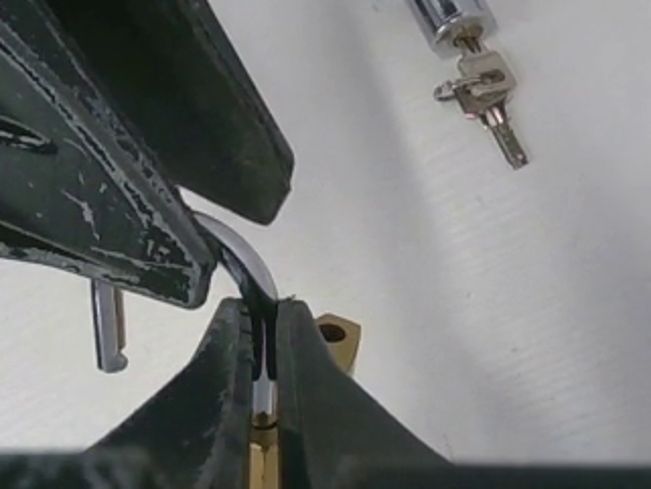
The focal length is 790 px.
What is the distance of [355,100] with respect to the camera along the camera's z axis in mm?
310

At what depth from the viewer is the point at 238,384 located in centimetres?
10.1

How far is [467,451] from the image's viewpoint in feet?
0.880

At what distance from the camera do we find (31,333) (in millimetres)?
333

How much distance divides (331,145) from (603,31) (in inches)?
4.18

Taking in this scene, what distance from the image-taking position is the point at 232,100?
0.154 metres

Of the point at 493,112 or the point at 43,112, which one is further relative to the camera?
the point at 493,112

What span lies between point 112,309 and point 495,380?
158 millimetres

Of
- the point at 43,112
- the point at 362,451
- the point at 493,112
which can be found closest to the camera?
the point at 362,451

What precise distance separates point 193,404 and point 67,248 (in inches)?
2.13

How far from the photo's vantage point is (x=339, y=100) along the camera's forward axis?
1.023ft

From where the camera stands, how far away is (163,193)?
12.6cm

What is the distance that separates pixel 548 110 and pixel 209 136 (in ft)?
0.541

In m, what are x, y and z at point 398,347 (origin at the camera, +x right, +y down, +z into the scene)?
(0.025, 0.036, 0.283)

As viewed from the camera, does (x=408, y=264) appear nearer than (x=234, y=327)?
No

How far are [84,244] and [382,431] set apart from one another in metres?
0.069

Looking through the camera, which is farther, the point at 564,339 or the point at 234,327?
the point at 564,339

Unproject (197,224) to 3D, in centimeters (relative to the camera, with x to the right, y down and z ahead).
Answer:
(-2.2, -0.3, 13.3)

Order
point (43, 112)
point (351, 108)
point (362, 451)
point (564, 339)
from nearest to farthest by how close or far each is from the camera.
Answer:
point (362, 451) < point (43, 112) < point (564, 339) < point (351, 108)

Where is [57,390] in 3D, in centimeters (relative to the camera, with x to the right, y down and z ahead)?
(-11.1, 6.1, 32.3)

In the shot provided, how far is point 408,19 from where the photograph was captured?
0.311 metres

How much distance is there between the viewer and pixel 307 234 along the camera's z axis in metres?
0.304

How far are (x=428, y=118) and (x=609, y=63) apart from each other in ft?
0.215
